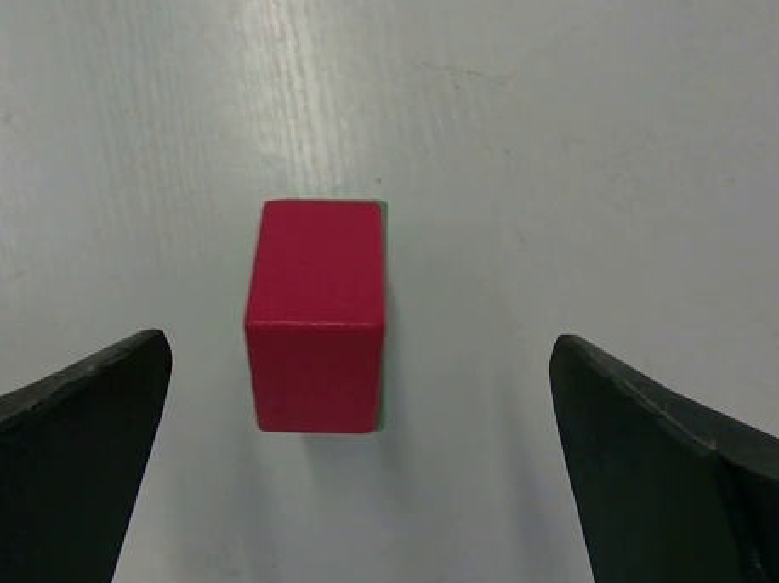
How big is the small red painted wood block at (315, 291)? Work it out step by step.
Physical size ≈ 5.5 cm
Endpoints: (312, 430), (318, 201)
Apparent size = √((318 - 312)² + (430 - 201)²) = 229 px
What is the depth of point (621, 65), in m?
0.248
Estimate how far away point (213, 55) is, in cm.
24.0
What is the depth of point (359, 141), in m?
0.243
